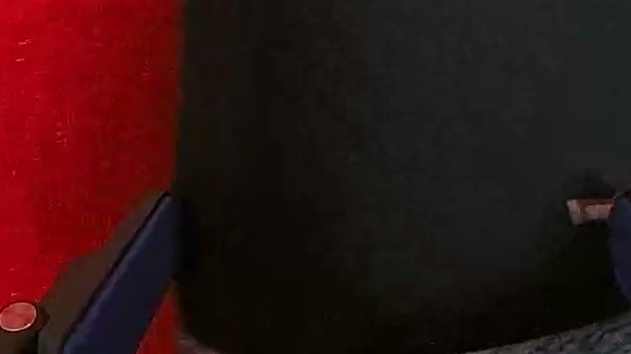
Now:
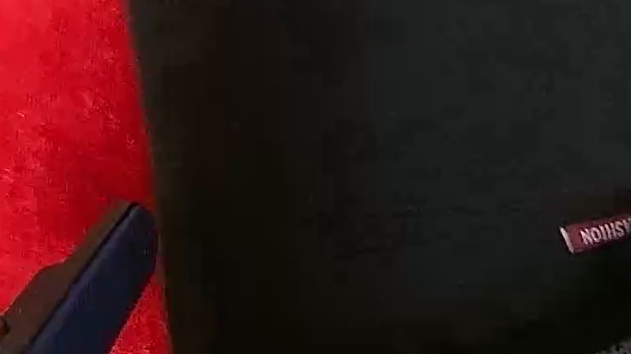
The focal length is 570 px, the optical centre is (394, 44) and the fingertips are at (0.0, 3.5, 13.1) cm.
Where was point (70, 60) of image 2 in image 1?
out of view
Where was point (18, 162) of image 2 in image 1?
[13, 93]
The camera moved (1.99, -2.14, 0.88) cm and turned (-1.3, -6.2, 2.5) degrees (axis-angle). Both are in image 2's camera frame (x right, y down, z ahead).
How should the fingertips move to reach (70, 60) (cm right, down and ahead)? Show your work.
In image 1: out of view, so can't triangulate
Depth ≈ 16.5 cm
Right of the camera ≈ -10.6 cm
Down from the camera ≈ 0.5 cm
From the fingertips = (right, down, depth) − fingertips = (-10.6, 0.5, 16.5) − (0.0, 3.5, 13.1) = (-10.6, -3.0, 3.4) cm
Between the fingers? no
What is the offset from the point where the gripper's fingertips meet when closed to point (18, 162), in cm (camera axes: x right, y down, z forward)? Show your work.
In image 1: (13, 93)
Lens distortion: too large to triangulate
Depth ≈ 15.0 cm
Right of the camera ≈ -12.0 cm
Down from the camera ≈ 3.7 cm
From the fingertips = (right, down, depth) − fingertips = (-12.0, 3.7, 15.0) − (0.0, 3.5, 13.1) = (-12.0, 0.2, 1.9) cm
Between the fingers? no
